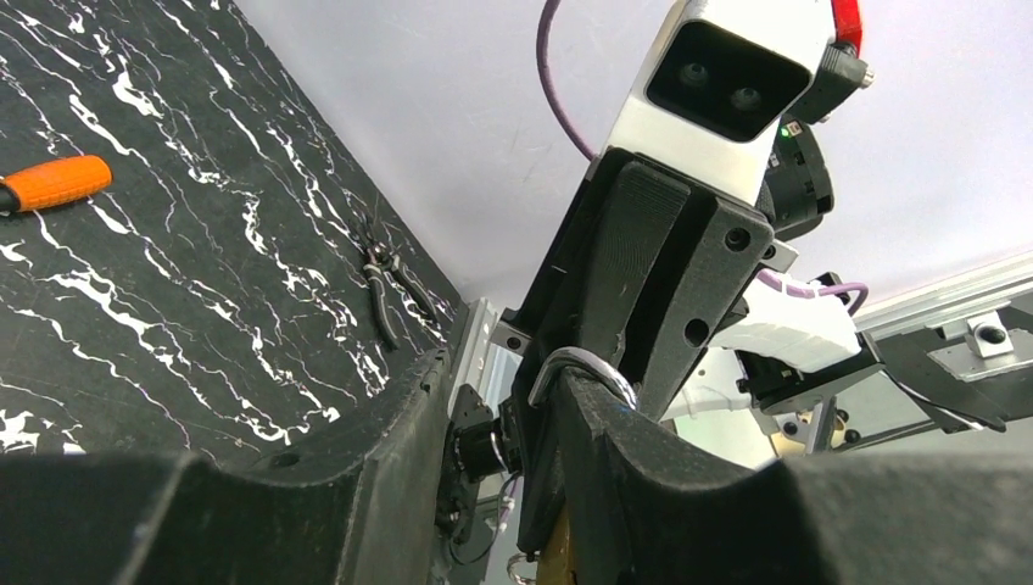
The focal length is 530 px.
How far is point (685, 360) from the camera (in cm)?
16.7
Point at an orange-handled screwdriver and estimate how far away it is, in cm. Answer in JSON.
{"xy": [51, 183], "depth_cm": 33.6}
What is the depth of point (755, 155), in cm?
18.3
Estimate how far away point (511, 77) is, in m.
0.66
